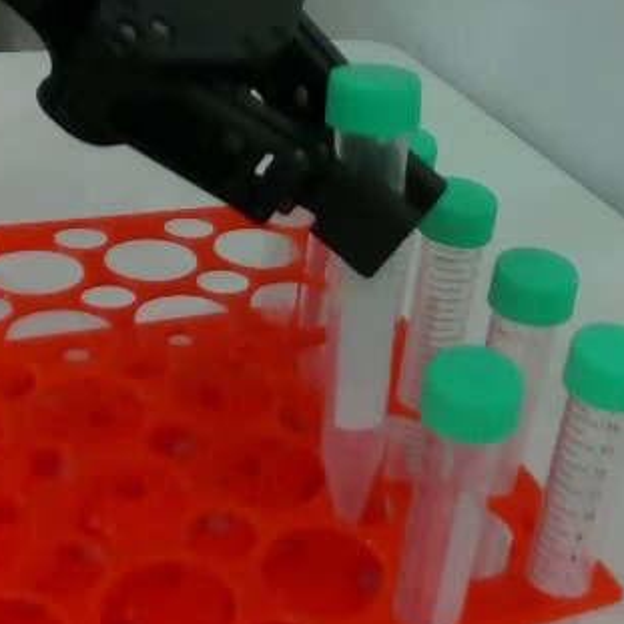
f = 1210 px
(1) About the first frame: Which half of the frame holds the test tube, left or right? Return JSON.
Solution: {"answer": "right"}
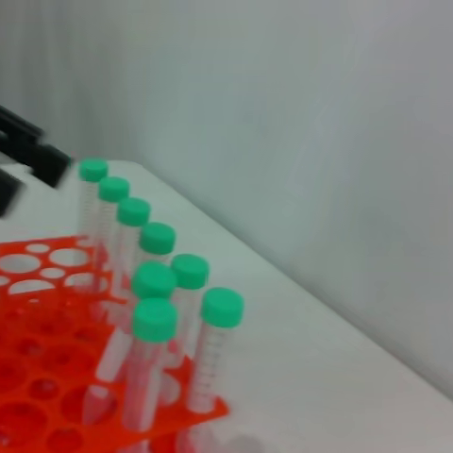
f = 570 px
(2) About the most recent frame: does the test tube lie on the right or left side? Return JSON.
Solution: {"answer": "left"}
